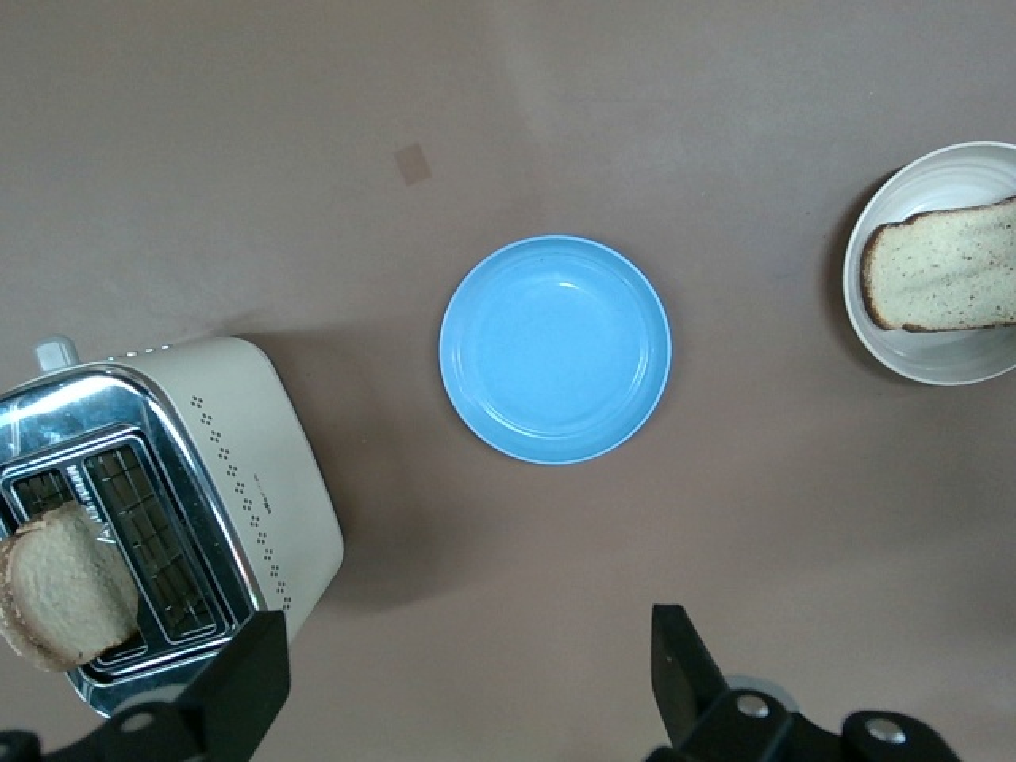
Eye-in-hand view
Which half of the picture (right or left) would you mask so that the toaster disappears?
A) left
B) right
A

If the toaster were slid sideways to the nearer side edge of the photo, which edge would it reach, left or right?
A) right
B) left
B

